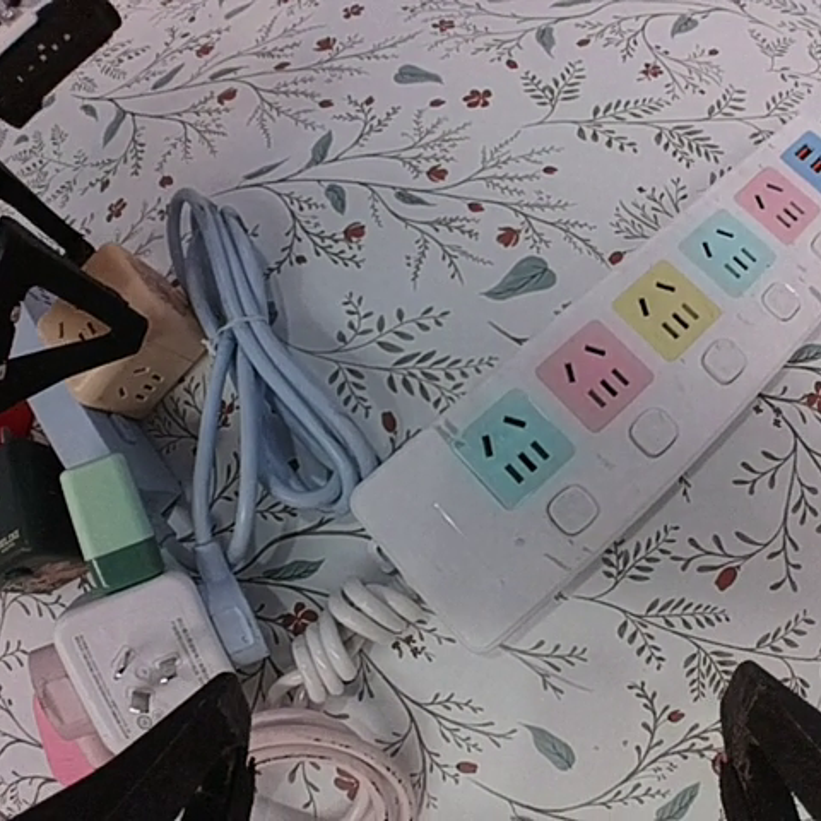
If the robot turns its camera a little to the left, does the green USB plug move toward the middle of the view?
yes

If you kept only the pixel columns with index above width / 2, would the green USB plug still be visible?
no

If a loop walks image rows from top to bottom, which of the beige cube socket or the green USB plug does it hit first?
the beige cube socket

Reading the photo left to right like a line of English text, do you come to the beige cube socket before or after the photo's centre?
before

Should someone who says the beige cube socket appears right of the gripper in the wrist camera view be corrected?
yes

